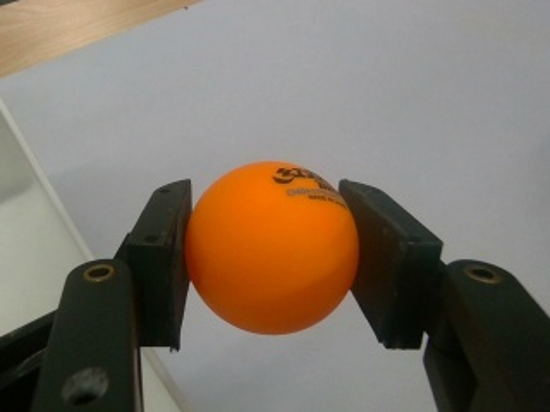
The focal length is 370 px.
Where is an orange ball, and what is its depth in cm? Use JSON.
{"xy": [270, 244], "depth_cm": 8.0}
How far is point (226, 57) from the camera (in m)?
0.33
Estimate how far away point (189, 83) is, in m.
0.31
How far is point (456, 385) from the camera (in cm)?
6.7
